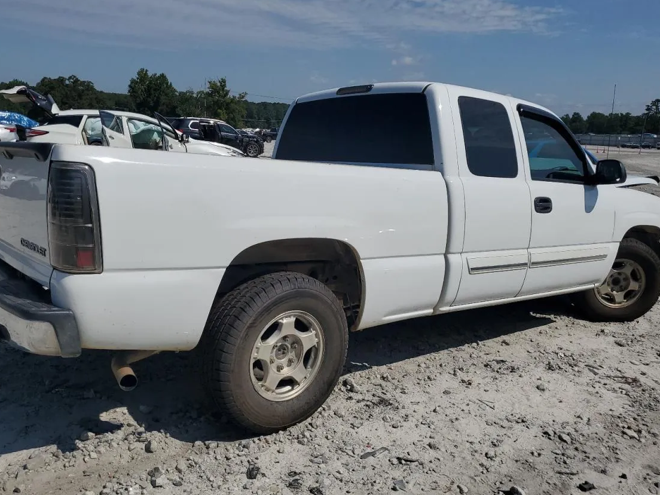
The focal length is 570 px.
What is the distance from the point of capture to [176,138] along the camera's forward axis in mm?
10549

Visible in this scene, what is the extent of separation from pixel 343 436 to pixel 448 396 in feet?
2.93

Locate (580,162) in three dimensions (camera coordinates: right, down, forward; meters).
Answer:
(2.10, -0.71, 4.81)

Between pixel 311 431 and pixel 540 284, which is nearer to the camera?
pixel 311 431

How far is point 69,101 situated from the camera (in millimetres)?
62498

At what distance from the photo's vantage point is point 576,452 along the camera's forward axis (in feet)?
10.3

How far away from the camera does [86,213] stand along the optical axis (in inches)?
95.1

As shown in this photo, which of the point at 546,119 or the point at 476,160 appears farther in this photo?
the point at 546,119

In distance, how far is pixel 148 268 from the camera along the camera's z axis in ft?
8.46

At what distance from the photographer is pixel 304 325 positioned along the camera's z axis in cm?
321

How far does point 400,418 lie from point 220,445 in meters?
1.09

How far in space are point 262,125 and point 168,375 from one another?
6600 centimetres

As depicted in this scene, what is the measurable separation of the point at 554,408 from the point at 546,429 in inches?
12.9

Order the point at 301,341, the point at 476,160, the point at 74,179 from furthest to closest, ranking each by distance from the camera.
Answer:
the point at 476,160
the point at 301,341
the point at 74,179

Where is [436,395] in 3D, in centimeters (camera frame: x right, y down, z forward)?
(70, 98, 376)

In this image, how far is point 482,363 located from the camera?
4.34 m

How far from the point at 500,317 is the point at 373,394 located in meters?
2.28

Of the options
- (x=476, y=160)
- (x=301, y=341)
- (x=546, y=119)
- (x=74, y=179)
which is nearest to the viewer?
(x=74, y=179)

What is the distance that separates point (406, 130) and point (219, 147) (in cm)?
954

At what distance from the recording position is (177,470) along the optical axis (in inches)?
110

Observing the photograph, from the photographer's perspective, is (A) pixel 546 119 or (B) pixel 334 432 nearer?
(B) pixel 334 432

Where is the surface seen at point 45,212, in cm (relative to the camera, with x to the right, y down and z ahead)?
(-128, -16, 253)

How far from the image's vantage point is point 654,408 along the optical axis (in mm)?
3736
